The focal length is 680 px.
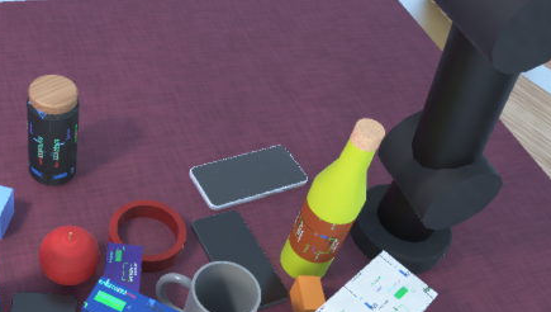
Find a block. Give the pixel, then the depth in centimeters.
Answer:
(305, 297), 77.9 centimeters

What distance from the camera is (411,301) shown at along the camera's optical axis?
2.406 ft

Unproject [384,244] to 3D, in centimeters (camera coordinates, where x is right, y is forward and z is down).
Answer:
(13.4, 86.8, 11.1)

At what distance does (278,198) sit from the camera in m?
0.925

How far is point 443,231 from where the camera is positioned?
0.910m

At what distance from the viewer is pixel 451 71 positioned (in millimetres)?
700

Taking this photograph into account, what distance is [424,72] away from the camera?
3.991 ft

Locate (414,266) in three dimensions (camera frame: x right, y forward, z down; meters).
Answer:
(0.173, 0.875, 0.140)

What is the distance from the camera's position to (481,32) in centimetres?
62.4

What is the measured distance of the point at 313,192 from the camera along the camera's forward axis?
2.487ft

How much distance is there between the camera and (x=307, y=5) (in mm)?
1278
